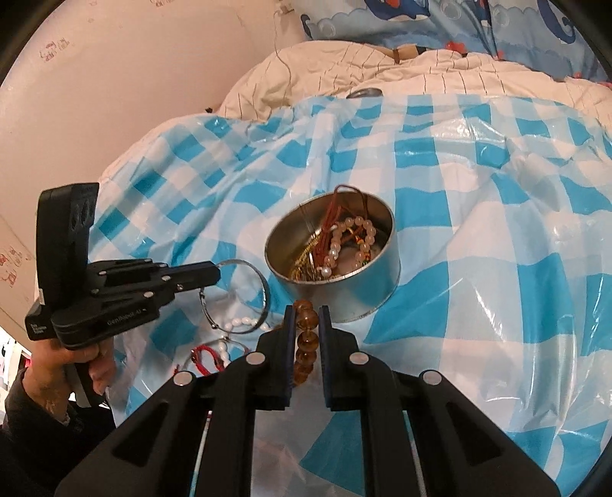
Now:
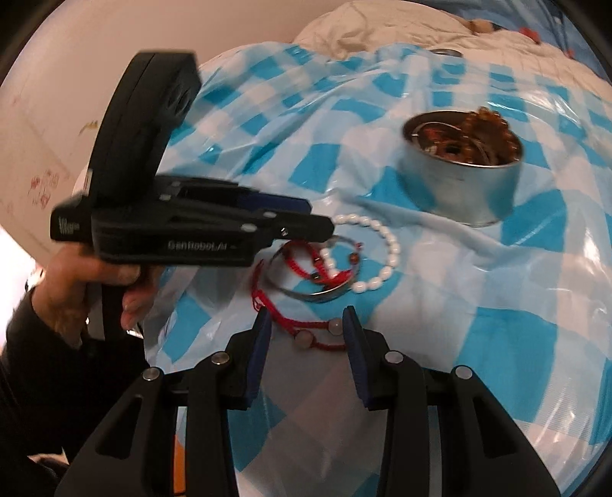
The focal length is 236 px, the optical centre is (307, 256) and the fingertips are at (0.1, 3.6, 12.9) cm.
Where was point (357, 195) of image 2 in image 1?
[248, 300]
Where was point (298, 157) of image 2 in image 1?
[209, 254]
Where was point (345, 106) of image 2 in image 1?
[246, 195]
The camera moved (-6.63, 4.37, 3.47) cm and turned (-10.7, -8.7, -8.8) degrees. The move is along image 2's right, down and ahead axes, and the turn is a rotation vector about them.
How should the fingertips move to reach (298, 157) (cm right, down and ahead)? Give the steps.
Match in image 1: (209, 254)
Lens distortion: too large to triangulate
Depth ≈ 26.2 cm
Right of the camera ≈ -1.0 cm
Down from the camera ≈ -11.7 cm
Offset = (right, down, depth) - fingertips = (-1.0, -11.7, 26.2) - (0.1, 3.6, 12.9) = (-1.1, -15.3, 13.3) cm
Would the fingertips close on that exact spot? no
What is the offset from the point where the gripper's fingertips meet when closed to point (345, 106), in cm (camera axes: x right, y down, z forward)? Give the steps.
Match in image 1: (246, 195)
Lens distortion: too large to triangulate
Depth ≈ 24.6 cm
Right of the camera ≈ 4.8 cm
Down from the camera ≈ -18.6 cm
Offset = (right, down, depth) - fingertips = (4.8, -18.6, 24.6) - (0.1, 3.6, 12.9) = (4.7, -22.2, 11.7) cm
Would the fingertips close on that exact spot? no
